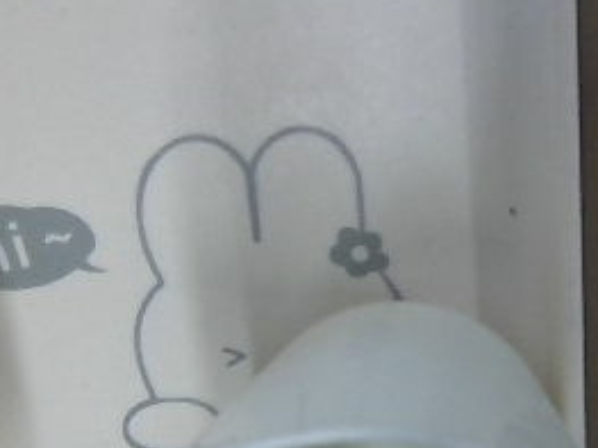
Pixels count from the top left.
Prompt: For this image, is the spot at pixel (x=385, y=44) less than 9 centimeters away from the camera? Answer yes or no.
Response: No

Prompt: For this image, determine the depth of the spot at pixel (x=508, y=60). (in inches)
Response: Approximately 7.3 inches

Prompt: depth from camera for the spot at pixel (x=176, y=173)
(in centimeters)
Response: Approximately 20.0 centimeters

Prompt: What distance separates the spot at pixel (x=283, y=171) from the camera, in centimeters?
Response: Approximately 19.7 centimeters

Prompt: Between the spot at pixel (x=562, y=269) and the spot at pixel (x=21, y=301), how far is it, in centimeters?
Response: Approximately 10.2 centimeters

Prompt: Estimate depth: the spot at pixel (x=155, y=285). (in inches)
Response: Approximately 8.1 inches

